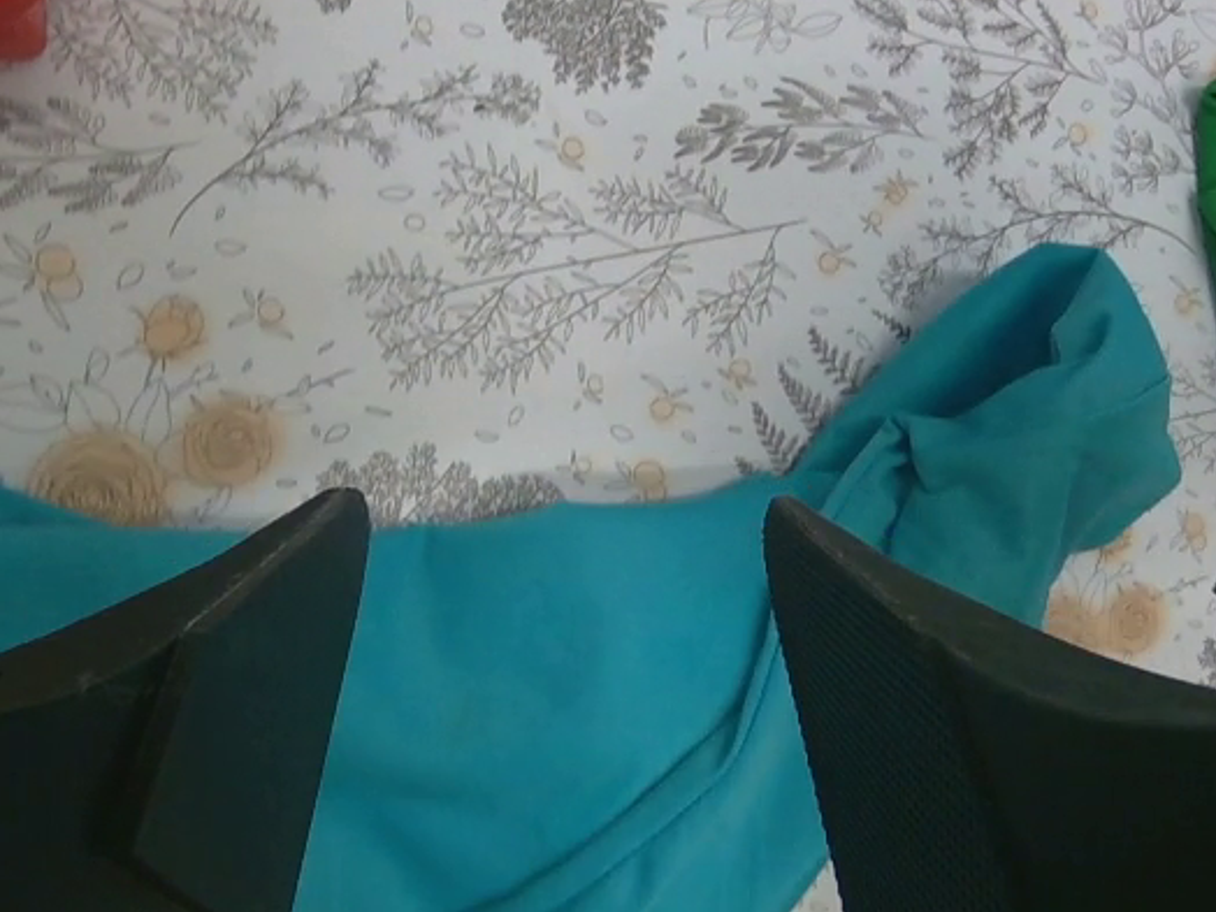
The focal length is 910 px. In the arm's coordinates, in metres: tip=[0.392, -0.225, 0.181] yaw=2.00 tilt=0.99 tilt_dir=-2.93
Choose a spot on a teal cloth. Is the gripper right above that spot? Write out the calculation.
Teal cloth: pixel (567, 766)
Spot straight below the gripper: (414, 493)
Gap right in the picture ≈ 0.043 m
Gap up in the picture ≈ -0.082 m
Picture right, in the arm's axes = (cos(yaw), sin(yaw)) = (cos(2.00), sin(2.00)) = (-0.416, 0.909)
Picture up, in the arm's axes = (-sin(yaw), cos(yaw)) = (-0.909, -0.416)
Move = gap right * picture right + gap up * picture up = 0.043 * (-0.416, 0.909) + (-0.082) * (-0.909, -0.416) = (0.057, 0.073) m
Goal = tip + move = (0.392, -0.225) + (0.057, 0.073) = (0.449, -0.152) m
Distance to move = sqrt(0.057^2 + 0.073^2) = 0.093 m
Lined up (within 0.02 m)? 0.093 >= 0.02, so no
